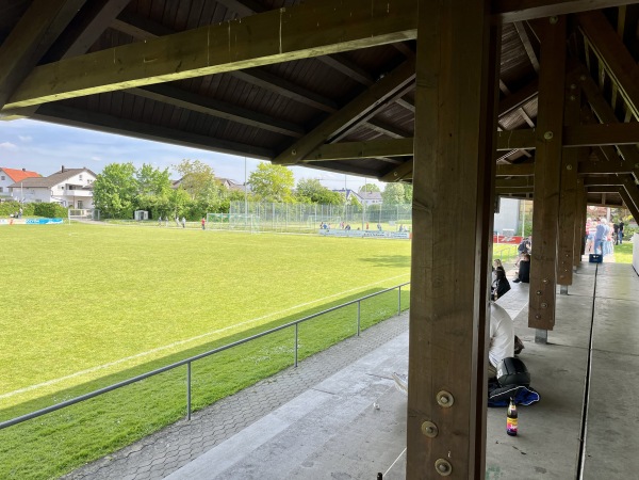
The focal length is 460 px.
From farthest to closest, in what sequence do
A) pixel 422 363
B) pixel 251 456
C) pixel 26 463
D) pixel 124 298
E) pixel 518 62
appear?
pixel 124 298
pixel 518 62
pixel 26 463
pixel 251 456
pixel 422 363

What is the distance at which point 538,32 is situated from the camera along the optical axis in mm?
6668

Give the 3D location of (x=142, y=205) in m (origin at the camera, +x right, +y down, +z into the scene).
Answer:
(-26.08, -5.09, 68.38)

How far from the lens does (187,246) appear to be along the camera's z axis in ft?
102

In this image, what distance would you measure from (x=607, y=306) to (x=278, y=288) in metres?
9.99

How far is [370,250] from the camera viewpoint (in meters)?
32.6

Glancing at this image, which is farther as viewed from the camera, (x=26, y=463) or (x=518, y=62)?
(x=518, y=62)

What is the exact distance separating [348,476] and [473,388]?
88.7 inches

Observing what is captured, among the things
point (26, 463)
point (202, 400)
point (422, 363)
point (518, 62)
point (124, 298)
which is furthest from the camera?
point (124, 298)

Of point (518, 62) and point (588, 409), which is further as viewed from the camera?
point (518, 62)

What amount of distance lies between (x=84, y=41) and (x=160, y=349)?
738cm

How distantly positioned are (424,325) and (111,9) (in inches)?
110

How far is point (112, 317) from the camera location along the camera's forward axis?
12.1 metres

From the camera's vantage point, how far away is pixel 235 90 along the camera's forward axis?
15.7ft

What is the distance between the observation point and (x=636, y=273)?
16.9 meters

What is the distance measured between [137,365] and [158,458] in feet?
13.3

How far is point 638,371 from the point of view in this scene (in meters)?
6.02

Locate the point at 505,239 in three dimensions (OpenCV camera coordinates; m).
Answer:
(16.33, -0.05, 40.84)

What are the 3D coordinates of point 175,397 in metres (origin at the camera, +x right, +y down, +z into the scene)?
(-2.16, 2.35, 6.95)

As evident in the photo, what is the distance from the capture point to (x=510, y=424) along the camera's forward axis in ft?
14.0

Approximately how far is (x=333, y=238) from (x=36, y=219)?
134 ft

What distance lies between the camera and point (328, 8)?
2193mm
